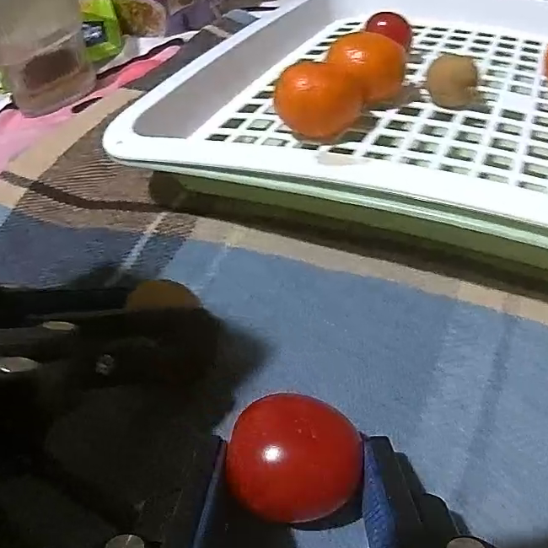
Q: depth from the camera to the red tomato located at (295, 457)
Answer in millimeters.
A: Depth: 104 mm.
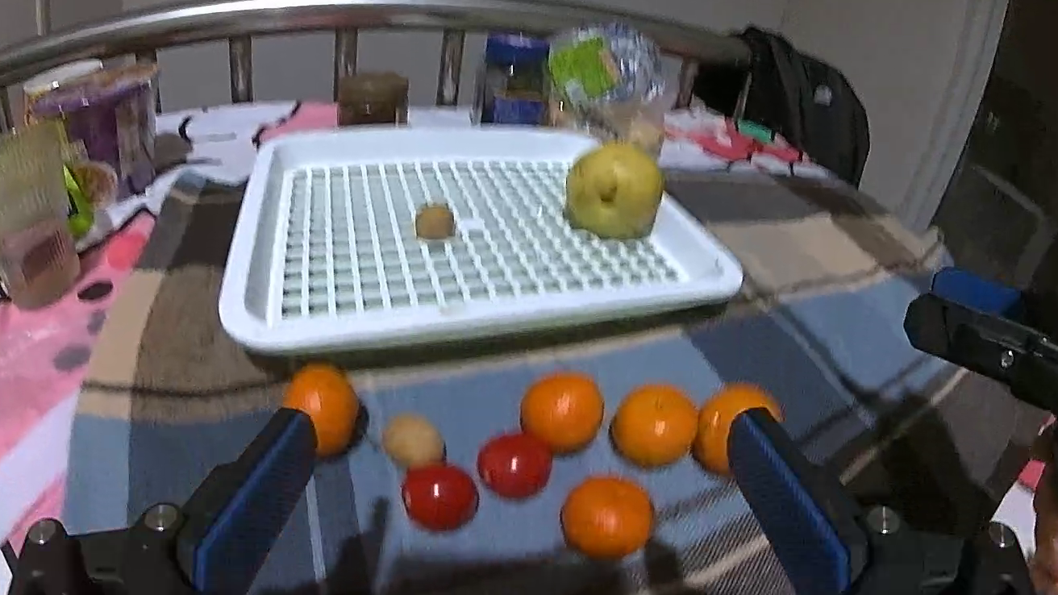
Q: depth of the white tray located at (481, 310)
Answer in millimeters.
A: Depth: 240 mm.
